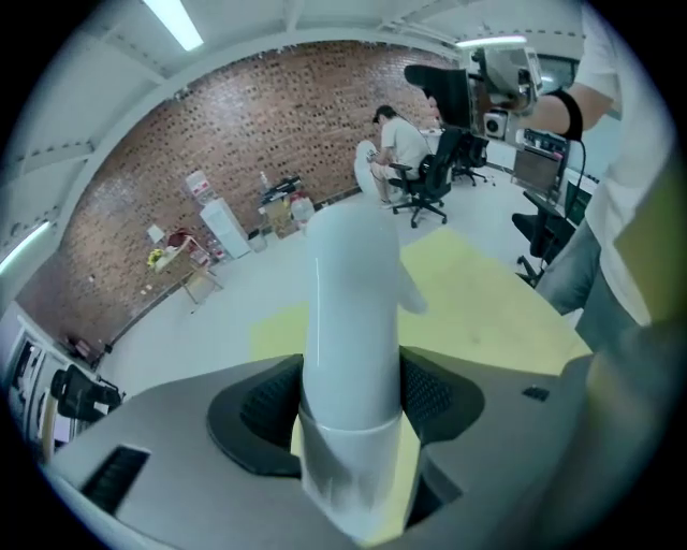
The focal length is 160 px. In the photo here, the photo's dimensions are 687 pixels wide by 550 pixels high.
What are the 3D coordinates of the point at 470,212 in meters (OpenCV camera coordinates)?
(1.535, -0.731, 1.652)

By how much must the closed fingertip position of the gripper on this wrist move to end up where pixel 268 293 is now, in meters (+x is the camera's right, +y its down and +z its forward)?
(-0.761, 0.166, 1.373)

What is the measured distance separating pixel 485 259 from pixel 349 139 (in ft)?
8.75

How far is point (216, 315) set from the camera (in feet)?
4.69

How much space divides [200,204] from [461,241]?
8.781 feet

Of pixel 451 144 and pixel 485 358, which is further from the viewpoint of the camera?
pixel 451 144

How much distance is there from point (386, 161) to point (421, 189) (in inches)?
17.98

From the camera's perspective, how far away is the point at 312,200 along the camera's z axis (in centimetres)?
243.0

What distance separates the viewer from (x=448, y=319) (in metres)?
0.26

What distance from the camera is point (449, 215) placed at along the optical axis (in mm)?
1688

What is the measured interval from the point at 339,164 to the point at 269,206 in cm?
128.0

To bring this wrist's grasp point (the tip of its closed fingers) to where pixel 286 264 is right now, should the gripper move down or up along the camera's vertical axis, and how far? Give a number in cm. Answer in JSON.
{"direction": "up", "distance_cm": 12.5}

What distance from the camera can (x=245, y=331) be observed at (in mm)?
1226

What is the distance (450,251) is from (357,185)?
2712 mm

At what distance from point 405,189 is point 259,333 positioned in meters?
1.72

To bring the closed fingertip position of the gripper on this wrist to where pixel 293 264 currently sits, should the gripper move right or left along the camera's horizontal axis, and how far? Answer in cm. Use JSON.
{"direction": "left", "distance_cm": 57.7}

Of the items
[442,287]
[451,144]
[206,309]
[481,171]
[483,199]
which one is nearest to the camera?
[442,287]

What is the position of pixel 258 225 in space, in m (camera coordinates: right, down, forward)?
(-1.332, -0.700, 2.229)

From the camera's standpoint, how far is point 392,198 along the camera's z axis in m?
2.20

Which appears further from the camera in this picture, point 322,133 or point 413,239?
point 322,133

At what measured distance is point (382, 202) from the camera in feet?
6.93

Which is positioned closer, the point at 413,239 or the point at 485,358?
the point at 485,358

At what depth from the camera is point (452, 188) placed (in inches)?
85.16

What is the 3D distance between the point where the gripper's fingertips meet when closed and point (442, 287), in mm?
272

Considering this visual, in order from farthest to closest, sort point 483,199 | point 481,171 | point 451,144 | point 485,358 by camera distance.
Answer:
point 481,171 > point 483,199 > point 451,144 > point 485,358

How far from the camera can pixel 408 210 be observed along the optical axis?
1.93 metres

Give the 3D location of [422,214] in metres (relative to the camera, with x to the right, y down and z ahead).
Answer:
(0.921, -0.692, 1.805)
